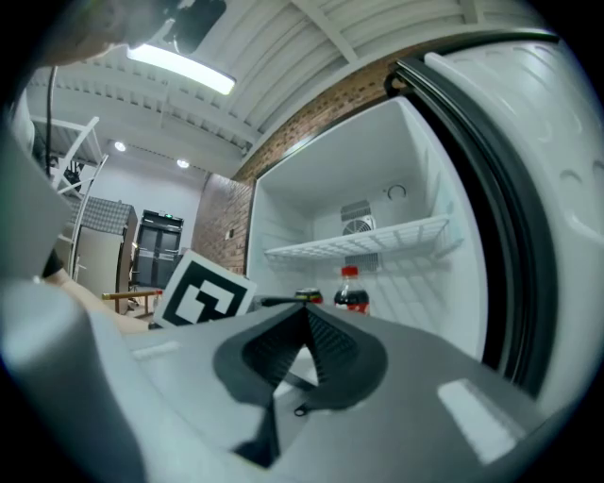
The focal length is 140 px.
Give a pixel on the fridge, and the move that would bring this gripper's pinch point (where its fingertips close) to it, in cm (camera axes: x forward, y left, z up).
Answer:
(321, 271), offset (31.6, -6.3, -5.9)

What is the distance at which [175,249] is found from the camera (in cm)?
414.2

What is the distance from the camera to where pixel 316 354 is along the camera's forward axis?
3.30 inches

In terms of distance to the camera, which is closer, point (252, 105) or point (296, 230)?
point (296, 230)

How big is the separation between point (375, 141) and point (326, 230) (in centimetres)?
27.7

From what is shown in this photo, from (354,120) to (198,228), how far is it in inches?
189.12

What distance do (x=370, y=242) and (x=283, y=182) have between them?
0.882ft

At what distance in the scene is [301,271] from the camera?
42.1 cm

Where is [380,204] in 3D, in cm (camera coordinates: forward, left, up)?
(34.4, -20.4, 7.9)

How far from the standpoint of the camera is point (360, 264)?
13.75 inches

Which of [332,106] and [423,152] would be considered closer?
[423,152]

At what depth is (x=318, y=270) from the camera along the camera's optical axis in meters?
0.43

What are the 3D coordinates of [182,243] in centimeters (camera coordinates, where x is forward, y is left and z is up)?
(430.6, 439.1, -34.9)

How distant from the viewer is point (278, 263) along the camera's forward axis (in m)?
0.37

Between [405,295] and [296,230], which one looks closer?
[405,295]

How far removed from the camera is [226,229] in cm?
173.9

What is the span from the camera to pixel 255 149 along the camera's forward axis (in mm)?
1651

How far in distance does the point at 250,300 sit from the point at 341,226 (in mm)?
350
